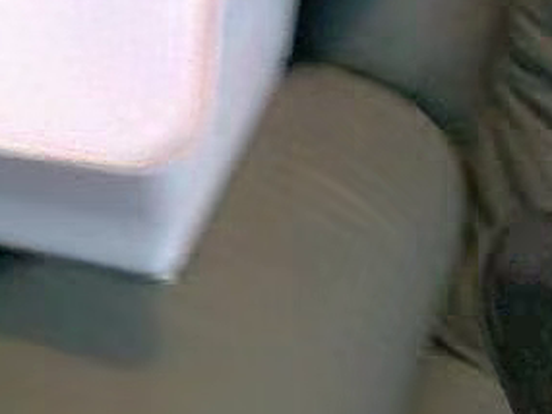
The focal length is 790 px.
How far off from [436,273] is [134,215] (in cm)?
29.7

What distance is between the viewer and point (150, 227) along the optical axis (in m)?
0.401

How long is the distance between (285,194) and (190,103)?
0.822ft

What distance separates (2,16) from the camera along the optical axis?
0.915ft

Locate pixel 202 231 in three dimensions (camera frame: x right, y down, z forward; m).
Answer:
(-0.044, 0.015, 0.473)

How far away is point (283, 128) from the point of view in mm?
599

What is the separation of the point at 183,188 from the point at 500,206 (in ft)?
1.065

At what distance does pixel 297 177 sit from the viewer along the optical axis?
55.2 cm

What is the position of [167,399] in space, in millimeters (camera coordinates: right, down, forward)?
(-51, 91, 370)

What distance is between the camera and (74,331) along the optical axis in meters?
0.387

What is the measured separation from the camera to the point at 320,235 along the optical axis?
51.4 cm

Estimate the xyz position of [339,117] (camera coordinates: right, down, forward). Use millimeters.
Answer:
(50, -72, 638)

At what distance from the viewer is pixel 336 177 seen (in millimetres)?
569

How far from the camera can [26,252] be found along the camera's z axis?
430mm

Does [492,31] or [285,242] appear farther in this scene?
[492,31]

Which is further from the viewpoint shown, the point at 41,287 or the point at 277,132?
the point at 277,132

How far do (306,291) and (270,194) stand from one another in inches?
3.24

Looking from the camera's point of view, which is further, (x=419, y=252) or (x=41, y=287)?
(x=419, y=252)

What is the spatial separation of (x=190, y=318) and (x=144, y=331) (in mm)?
28

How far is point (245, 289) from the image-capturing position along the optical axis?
446mm

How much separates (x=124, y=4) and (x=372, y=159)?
0.358m
